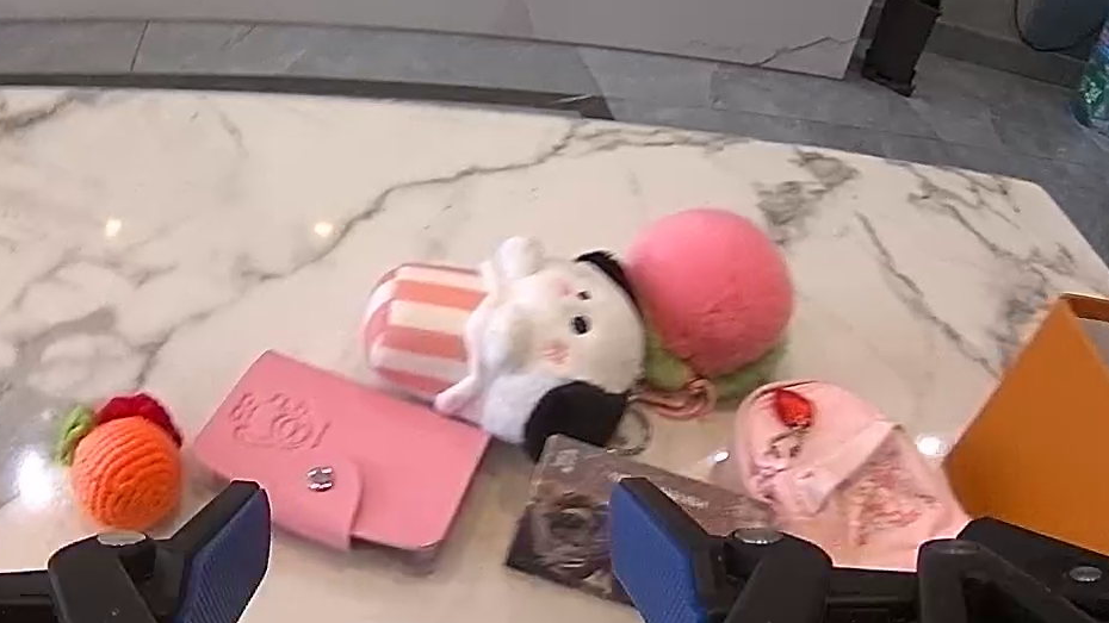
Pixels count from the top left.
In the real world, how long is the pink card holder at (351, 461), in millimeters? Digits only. 101
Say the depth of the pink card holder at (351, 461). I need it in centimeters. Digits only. 33.0
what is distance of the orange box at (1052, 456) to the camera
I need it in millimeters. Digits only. 318
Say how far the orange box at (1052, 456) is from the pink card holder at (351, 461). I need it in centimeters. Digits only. 29.9
